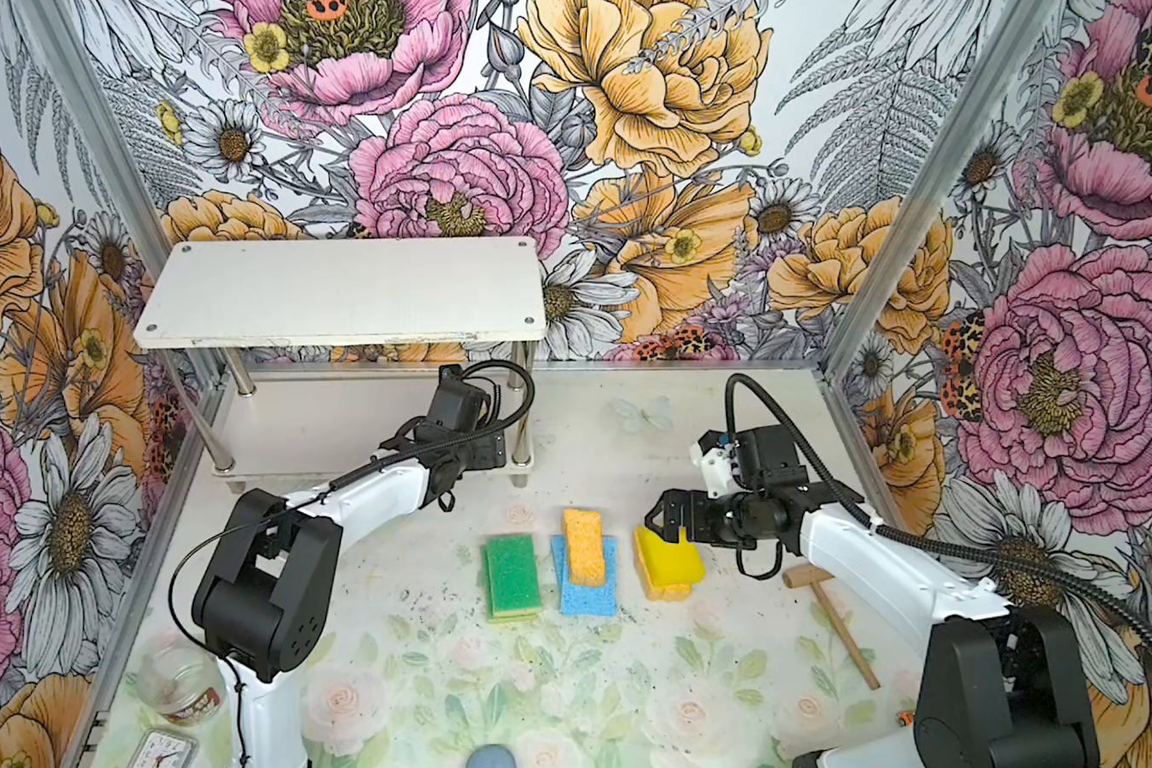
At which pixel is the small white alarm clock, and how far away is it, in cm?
(158, 759), 77.9 cm
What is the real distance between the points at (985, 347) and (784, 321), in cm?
35.7
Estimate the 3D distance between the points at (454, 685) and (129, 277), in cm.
78.9
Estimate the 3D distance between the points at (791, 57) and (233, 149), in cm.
79.7
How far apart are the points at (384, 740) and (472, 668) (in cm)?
14.0
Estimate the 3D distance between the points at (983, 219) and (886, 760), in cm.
75.6
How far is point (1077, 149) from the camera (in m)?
0.765
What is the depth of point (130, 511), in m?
1.007
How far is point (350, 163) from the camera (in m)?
0.984
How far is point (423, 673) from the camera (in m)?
0.872
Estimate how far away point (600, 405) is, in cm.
119.8
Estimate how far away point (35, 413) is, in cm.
80.5
